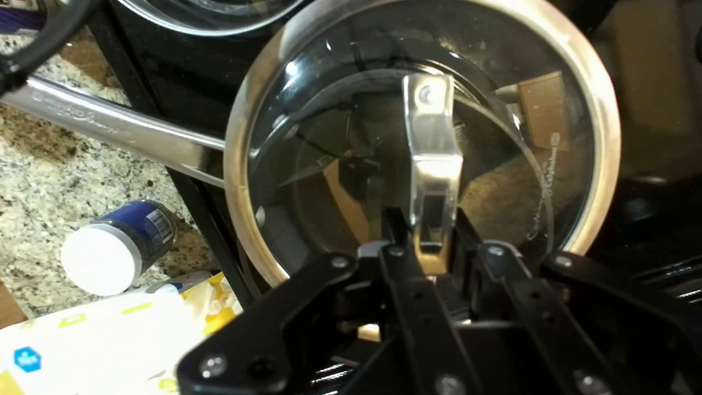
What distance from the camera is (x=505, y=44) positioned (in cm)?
17.4

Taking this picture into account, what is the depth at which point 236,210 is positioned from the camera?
0.20 m

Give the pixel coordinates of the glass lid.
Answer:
(378, 131)

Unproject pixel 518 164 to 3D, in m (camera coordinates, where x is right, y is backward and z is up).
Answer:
(0.079, -0.192, 0.016)

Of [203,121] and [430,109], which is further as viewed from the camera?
[203,121]

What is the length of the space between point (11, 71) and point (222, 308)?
26.0 cm

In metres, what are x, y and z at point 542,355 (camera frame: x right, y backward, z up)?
(0.037, -0.078, -0.030)

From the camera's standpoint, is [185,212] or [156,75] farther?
[185,212]

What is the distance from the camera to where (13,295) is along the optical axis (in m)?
0.46

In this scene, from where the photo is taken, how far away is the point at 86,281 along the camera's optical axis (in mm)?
355

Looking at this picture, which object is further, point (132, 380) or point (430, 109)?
point (132, 380)

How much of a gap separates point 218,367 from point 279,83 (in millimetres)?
131

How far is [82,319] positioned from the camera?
1.335 feet

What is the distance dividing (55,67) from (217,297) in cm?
26.6

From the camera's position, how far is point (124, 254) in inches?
13.68

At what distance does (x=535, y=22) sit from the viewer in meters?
0.16

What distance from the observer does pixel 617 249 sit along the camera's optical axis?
35.9 centimetres

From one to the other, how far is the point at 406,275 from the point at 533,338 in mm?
36
